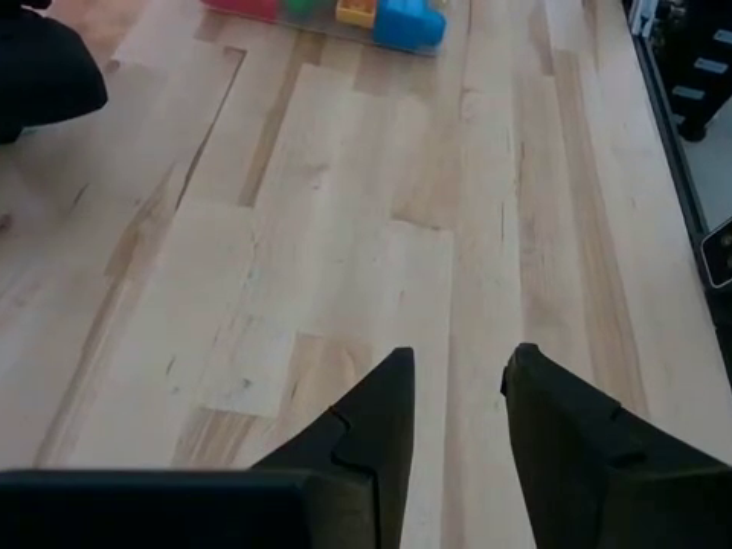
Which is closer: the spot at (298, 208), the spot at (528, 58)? spot at (298, 208)
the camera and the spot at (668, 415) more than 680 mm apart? no
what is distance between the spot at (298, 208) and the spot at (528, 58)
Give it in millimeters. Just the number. 284
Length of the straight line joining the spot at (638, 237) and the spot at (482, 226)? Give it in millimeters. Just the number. 123
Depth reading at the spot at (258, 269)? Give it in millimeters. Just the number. 299
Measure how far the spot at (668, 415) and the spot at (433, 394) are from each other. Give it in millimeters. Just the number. 145
